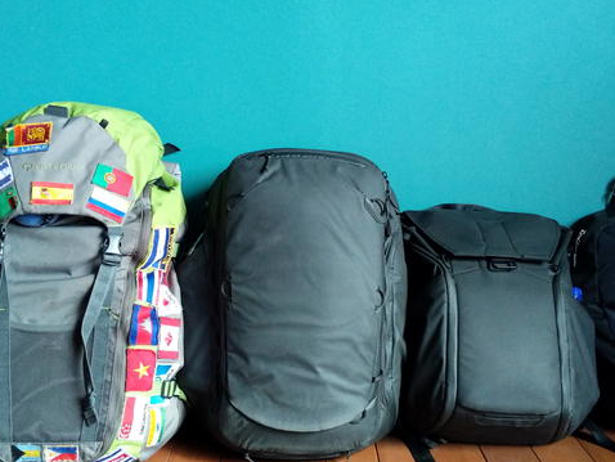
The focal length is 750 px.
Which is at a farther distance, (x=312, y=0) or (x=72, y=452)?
(x=312, y=0)

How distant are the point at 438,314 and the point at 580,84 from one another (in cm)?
69

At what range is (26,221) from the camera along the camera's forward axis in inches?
60.3

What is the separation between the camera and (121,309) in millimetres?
1522

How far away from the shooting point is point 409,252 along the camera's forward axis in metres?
1.81

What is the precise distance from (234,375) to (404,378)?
15.7 inches

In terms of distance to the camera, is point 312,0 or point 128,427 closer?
point 128,427

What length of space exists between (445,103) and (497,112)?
13 centimetres

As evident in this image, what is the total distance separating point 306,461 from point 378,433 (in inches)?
6.6

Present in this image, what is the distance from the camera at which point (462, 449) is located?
169cm

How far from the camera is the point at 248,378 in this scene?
62.0 inches

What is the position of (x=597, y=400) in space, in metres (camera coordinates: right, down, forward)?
(0.67, 0.40, 1.78)

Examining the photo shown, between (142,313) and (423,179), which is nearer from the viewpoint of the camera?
(142,313)

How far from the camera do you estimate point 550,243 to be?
1.76m

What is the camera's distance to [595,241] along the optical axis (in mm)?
1839

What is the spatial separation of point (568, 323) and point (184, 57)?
108 centimetres

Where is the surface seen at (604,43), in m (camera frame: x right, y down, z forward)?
(0.71, -0.45, 1.86)

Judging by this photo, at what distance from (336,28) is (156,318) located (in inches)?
32.0

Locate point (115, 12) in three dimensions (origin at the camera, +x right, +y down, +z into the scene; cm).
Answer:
(-46, -52, 179)

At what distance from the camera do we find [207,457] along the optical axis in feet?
5.36

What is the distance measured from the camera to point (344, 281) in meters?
1.59
